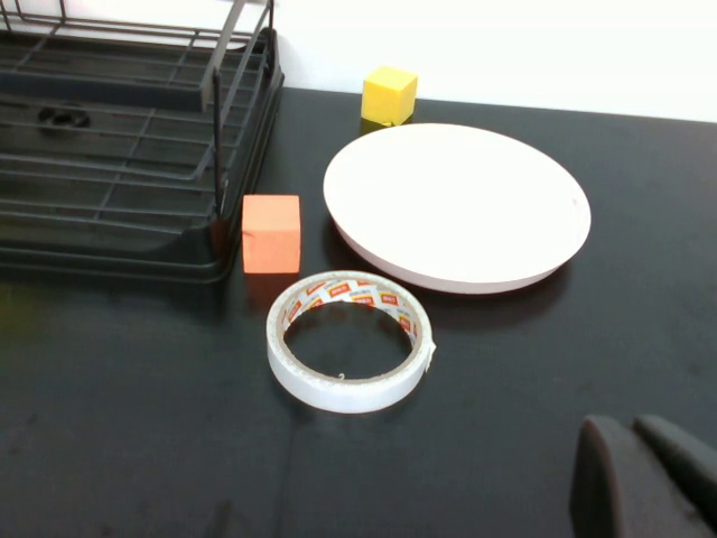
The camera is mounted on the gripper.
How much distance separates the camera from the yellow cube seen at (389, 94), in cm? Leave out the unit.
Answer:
59
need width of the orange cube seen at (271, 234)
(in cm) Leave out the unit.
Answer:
4
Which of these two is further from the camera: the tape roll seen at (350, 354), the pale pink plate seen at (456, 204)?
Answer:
pale pink plate
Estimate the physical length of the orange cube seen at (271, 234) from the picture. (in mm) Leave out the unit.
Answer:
52
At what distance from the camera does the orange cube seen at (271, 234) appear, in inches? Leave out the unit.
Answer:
17
